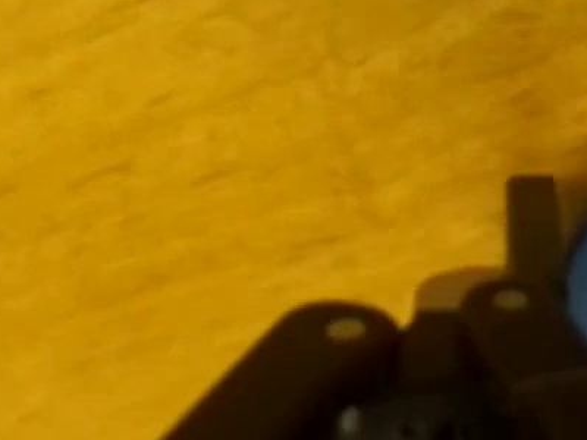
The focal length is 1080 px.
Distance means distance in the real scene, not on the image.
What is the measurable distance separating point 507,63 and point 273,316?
2.50 inches

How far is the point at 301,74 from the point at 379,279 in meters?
0.038

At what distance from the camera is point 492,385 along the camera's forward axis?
0.355ft

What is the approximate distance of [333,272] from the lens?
7.50 inches

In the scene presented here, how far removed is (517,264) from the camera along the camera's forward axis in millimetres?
136

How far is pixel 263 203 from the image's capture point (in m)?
0.191

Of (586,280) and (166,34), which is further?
(166,34)

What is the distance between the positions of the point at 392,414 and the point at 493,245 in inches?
2.70

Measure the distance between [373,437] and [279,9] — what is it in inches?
3.33

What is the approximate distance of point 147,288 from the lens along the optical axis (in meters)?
0.205

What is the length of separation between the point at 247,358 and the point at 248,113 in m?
0.076

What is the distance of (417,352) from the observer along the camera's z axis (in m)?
0.124

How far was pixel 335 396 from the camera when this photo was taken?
0.359 ft

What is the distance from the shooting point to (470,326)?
120 millimetres

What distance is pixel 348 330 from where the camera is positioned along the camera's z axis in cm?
11.9

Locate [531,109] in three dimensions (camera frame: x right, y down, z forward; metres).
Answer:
(0.038, -0.017, 0.168)

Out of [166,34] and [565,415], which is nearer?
[565,415]

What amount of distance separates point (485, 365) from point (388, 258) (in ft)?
0.246

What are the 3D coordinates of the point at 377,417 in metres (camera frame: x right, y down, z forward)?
(0.009, 0.020, 0.115)

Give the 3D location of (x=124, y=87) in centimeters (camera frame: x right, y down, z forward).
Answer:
(-2.8, -2.3, 19.2)

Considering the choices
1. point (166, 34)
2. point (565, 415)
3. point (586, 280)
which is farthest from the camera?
point (166, 34)

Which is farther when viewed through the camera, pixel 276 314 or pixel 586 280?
pixel 276 314

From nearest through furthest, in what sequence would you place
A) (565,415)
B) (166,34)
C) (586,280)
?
(565,415) < (586,280) < (166,34)
